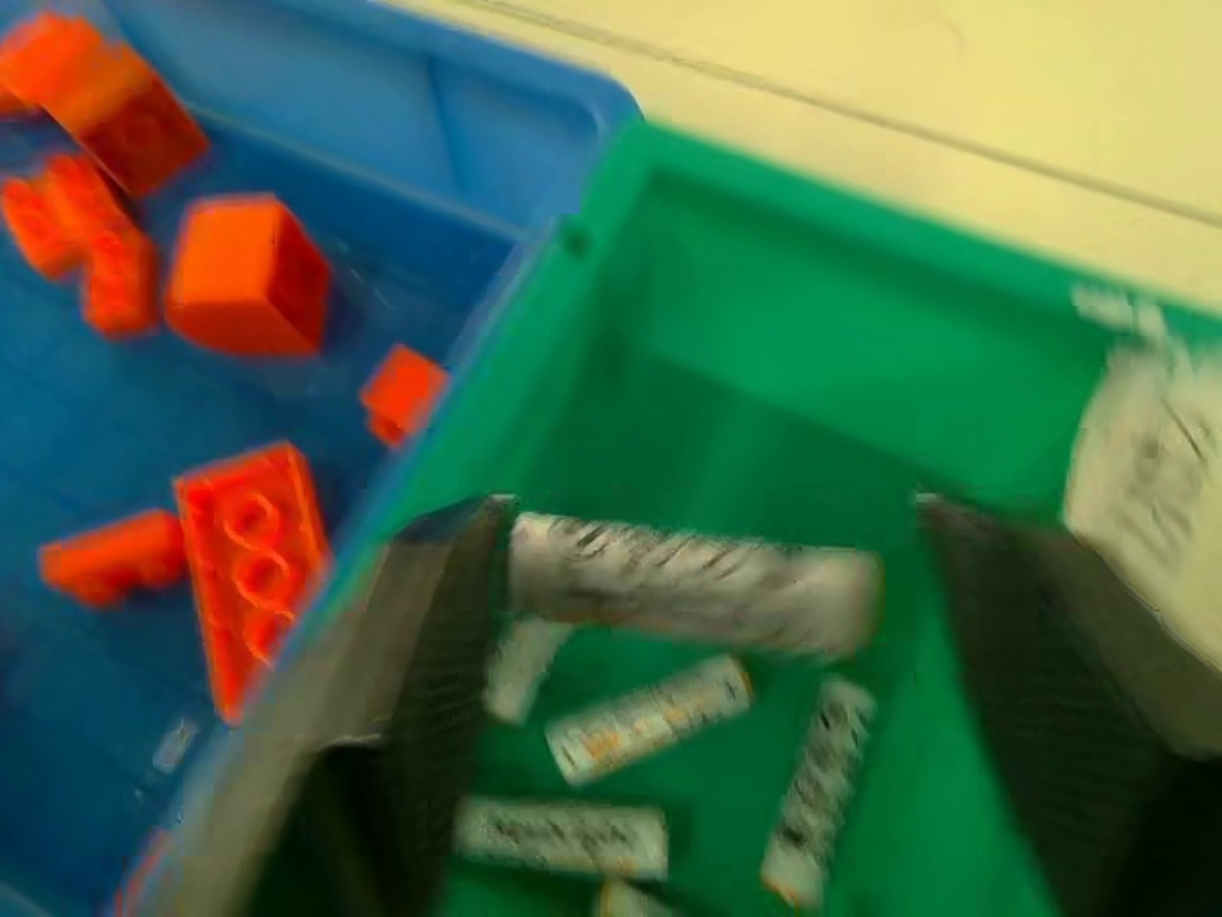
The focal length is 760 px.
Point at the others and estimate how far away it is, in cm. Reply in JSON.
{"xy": [650, 723], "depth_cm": 18.0}
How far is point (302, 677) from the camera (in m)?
0.063
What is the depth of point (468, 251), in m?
0.236
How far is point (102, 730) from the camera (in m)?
0.190
